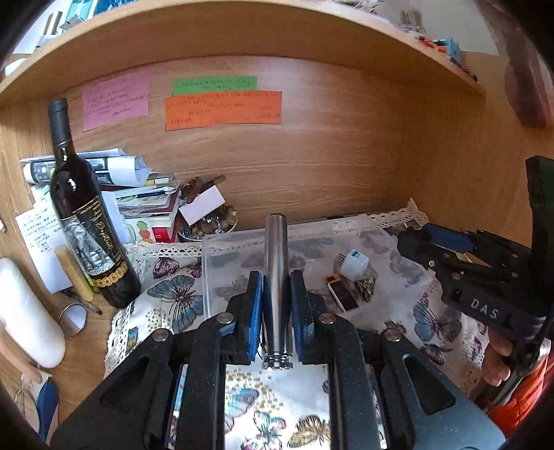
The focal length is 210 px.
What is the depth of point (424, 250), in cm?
13.3
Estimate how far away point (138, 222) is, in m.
0.257
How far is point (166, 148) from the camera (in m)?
0.322
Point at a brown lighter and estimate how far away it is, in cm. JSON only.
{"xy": [340, 293], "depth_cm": 26.9}
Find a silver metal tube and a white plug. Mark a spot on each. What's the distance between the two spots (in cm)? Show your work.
Silver metal tube: at (275, 262), depth: about 12.8 cm
White plug: at (355, 264), depth: about 28.5 cm
Offset in the image plane: about 11.7 cm
Depth offset = 28.5 - 12.8 = 15.7 cm
Distance = sqrt(offset in the image plane^2 + depth offset^2) = sqrt(11.7^2 + 15.7^2) = 19.6 cm
